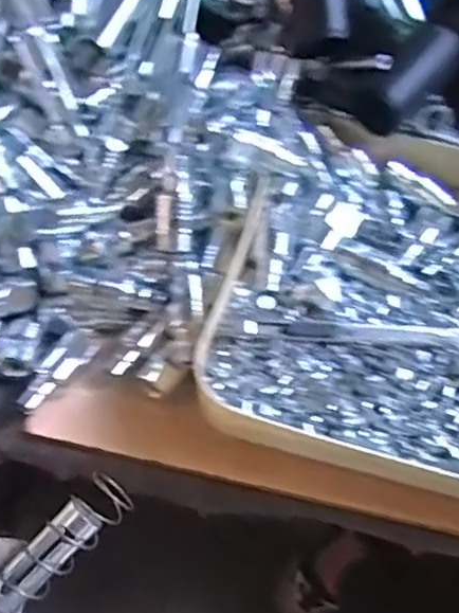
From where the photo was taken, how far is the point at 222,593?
2.543 ft

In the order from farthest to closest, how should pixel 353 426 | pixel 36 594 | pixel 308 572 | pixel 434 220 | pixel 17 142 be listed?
pixel 308 572, pixel 434 220, pixel 17 142, pixel 353 426, pixel 36 594

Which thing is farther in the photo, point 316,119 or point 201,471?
point 316,119

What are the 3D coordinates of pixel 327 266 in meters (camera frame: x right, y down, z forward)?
(0.056, -0.022, 0.387)

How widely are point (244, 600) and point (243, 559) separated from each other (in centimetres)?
5.4

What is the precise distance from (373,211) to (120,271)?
0.168m

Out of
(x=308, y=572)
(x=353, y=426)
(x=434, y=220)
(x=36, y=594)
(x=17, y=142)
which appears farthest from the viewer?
(x=308, y=572)

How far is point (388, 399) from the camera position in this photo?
335mm

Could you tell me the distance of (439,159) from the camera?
44.9cm

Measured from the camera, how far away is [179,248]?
371 mm

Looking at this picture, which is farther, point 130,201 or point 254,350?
point 130,201

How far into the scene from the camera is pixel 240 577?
78.1 centimetres

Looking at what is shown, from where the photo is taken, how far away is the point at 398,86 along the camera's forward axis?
39.5cm

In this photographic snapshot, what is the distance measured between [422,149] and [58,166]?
0.237m

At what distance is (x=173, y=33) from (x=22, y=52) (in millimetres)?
89

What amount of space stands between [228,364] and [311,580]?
0.566 metres

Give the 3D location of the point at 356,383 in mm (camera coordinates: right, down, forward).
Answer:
(66, 41, 339)

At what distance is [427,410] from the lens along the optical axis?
13.11 inches

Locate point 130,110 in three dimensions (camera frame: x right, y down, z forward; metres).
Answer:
(-0.059, -0.114, 0.390)

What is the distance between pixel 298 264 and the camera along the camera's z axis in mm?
386

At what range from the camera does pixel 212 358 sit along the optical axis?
332mm

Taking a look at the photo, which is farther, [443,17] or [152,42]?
[443,17]

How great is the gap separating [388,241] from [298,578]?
1.780 ft
